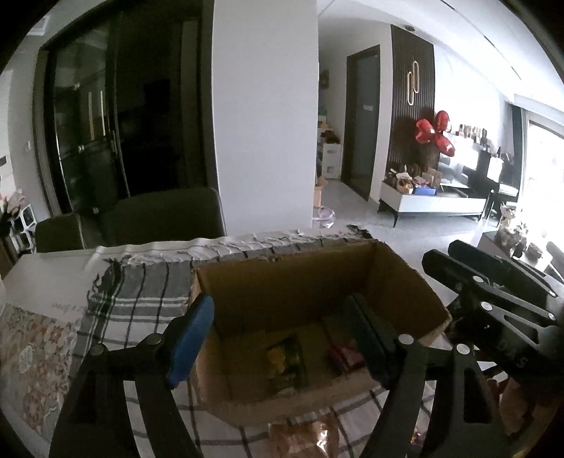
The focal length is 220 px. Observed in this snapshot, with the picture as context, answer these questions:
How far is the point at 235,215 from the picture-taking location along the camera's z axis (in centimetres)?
133.7

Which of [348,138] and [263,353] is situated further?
[348,138]

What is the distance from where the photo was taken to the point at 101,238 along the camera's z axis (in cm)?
133.7

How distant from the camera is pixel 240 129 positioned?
1065 millimetres

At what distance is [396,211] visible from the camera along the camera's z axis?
6.521ft

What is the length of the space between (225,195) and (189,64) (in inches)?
34.67

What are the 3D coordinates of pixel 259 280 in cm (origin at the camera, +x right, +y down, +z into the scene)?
(-2.3, 4.5, 24.0)

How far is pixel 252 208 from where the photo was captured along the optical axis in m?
1.335

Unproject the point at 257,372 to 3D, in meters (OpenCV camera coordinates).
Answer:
(-0.029, 0.173, 0.243)

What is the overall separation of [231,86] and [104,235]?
4.777 ft

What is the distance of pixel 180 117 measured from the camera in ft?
3.649

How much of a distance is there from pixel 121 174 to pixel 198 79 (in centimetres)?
79.3

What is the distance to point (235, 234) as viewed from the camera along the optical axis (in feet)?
4.624

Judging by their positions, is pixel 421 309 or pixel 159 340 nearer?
pixel 159 340

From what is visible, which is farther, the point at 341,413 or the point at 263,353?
the point at 263,353

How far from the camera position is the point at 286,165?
122.2 centimetres

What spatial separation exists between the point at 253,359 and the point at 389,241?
6.212 feet
